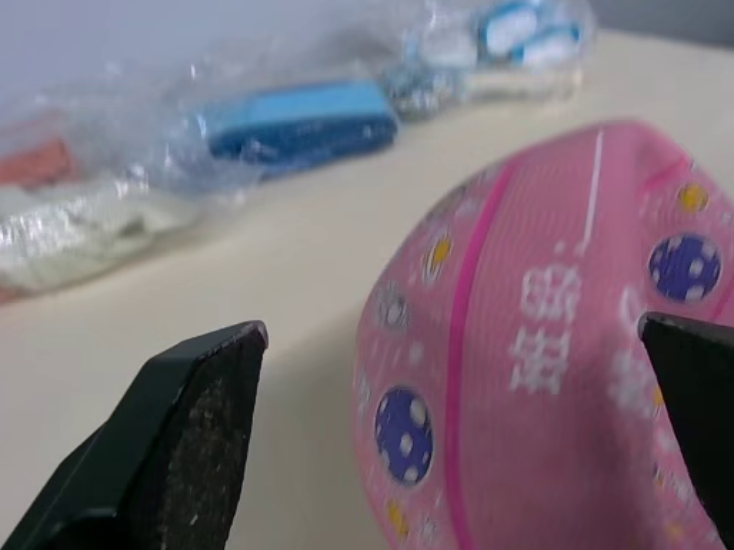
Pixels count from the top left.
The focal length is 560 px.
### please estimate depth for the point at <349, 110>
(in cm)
54.3

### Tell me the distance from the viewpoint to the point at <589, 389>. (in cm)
10.8

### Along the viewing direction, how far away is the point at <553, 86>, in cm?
58.6

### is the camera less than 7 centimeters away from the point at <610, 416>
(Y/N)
N

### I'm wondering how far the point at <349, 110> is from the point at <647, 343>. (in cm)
48.3

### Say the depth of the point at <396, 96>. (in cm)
59.6

